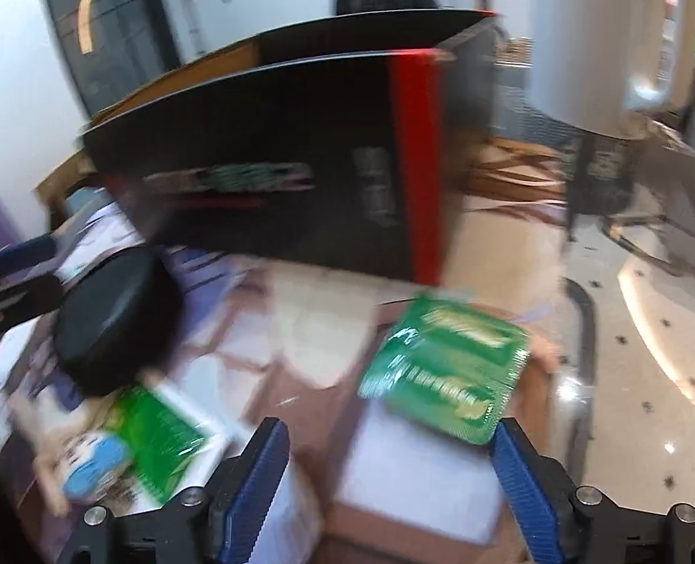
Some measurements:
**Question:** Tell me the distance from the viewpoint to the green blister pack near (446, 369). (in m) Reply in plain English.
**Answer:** The camera is separated from the green blister pack near (446, 369) by 0.122 m.

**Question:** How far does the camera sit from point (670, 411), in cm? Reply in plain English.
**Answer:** Along the camera's viewing axis, point (670, 411) is 44.5 cm out.

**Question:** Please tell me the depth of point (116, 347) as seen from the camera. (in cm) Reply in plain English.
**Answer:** From the viewpoint of this photo, point (116, 347) is 14.3 cm away.

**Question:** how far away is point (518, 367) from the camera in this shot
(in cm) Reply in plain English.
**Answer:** Point (518, 367) lies at roughly 11.8 cm from the camera.

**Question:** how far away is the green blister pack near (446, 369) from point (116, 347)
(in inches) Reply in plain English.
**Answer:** As the crow flies, point (116, 347) to the green blister pack near (446, 369) is 5.7 in.

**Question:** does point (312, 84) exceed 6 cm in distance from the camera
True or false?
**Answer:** True.

